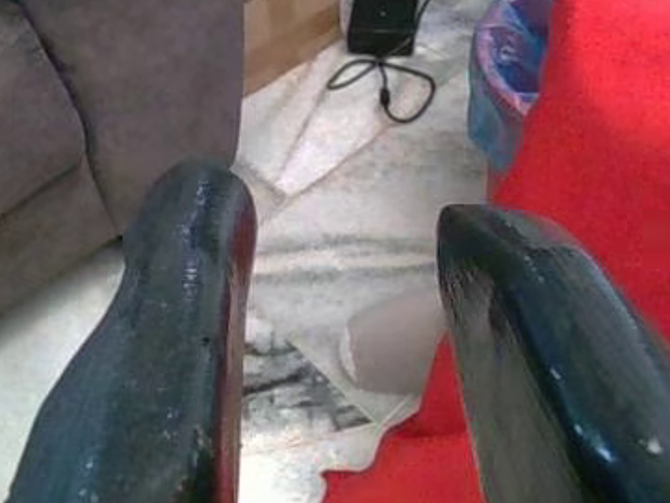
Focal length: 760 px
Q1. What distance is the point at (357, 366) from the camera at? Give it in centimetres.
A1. 80.2 centimetres

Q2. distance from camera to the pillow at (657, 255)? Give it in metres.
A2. 0.374 metres

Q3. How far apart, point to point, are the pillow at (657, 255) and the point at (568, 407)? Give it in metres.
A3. 0.339 metres

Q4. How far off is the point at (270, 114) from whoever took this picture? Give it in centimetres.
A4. 104.9 centimetres

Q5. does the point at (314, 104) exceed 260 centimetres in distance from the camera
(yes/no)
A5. no

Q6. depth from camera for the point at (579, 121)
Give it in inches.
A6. 15.4 inches

